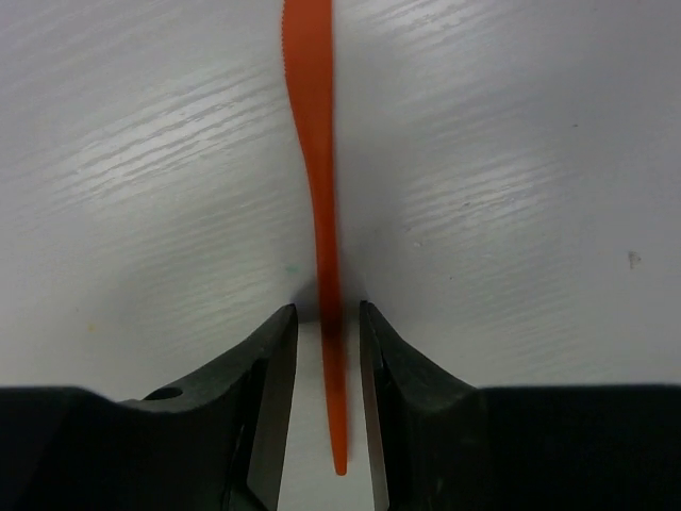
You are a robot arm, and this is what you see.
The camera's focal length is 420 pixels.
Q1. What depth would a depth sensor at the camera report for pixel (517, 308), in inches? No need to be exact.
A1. 6

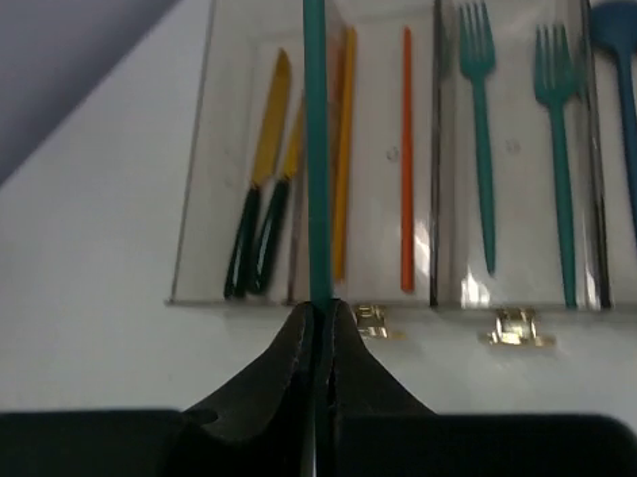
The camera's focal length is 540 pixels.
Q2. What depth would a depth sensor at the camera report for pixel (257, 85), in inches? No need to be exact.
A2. 16

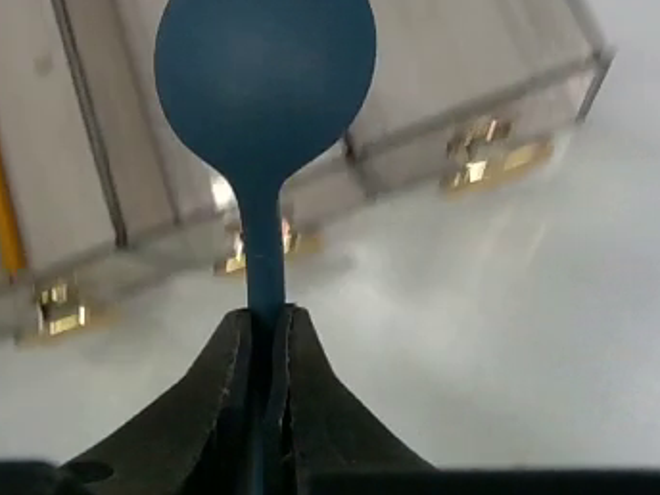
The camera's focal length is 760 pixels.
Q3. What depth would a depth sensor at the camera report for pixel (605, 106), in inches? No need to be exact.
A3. 11

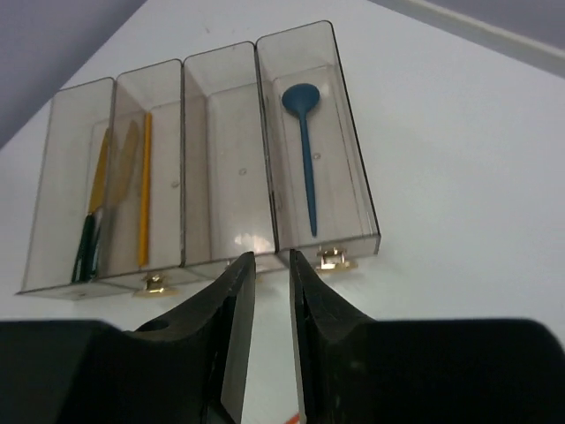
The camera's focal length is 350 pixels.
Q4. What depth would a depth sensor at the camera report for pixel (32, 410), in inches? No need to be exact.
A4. 1

